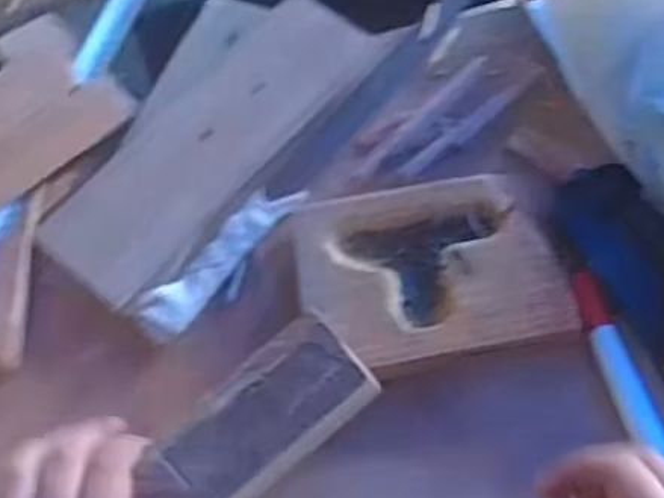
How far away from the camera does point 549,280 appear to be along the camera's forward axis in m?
0.494

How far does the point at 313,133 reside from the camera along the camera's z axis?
58.7cm

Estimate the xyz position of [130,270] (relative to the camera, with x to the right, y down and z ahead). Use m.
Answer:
(-0.108, 0.014, 0.551)

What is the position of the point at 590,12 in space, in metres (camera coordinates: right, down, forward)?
(0.155, -0.138, 0.550)

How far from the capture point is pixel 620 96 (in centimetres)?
53.7

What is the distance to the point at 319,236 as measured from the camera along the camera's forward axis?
1.763 feet

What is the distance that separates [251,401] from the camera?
46.1 centimetres

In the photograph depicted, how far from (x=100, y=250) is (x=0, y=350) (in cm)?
7.5

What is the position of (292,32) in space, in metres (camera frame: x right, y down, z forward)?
(-0.019, -0.133, 0.615)

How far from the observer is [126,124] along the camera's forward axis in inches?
23.59

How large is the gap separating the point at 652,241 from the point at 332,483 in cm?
21.5

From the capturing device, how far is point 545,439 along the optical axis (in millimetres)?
472

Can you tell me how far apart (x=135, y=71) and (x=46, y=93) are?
0.080 m

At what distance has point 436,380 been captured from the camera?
1.661 ft

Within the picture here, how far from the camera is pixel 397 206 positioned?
0.537 metres

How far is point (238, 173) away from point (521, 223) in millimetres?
172

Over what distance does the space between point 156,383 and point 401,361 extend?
142 mm
